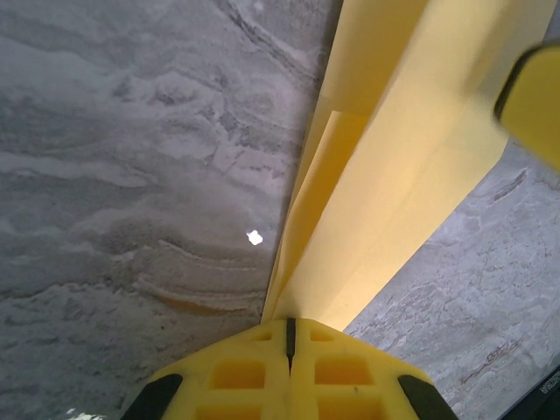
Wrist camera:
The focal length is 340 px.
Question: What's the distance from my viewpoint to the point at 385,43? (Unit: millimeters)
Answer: In this image, the depth of the point at 385,43 is roughly 71 millimeters.

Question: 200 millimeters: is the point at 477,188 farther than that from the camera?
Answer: no

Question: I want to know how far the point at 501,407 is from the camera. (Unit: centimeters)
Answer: Seen from the camera, the point at 501,407 lies at a depth of 26.3 centimeters.

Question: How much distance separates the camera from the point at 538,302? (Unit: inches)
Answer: Along the camera's viewing axis, the point at 538,302 is 8.7 inches out.

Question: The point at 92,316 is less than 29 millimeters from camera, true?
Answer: no

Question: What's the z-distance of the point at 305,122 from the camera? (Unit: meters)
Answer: The point at 305,122 has a depth from the camera of 0.075 meters.

